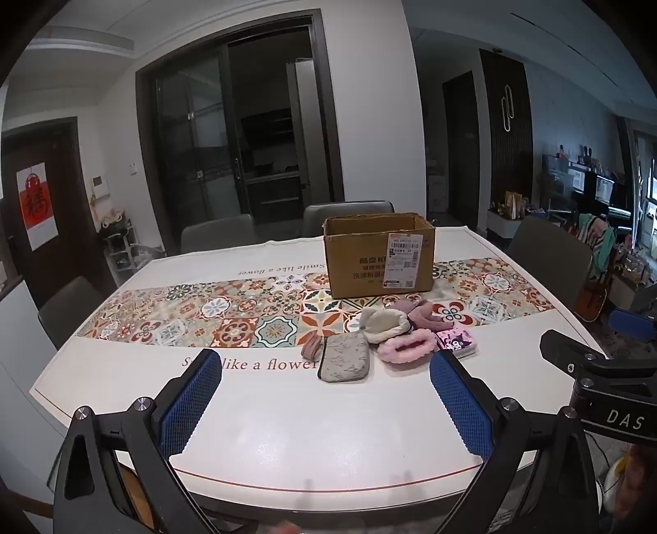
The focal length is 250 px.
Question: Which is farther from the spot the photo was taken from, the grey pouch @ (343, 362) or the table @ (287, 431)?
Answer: The grey pouch is more distant.

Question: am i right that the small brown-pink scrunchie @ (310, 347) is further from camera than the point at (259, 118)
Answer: No.

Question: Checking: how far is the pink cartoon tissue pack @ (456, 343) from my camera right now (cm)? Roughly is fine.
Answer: Approximately 36 cm.

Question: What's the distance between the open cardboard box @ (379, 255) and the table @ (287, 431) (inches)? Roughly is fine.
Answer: That's roughly 15 in.

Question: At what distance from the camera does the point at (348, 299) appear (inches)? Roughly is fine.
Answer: Estimated at 22 in.

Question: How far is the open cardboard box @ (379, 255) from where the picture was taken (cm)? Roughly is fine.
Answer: It's roughly 51 cm from the lens.

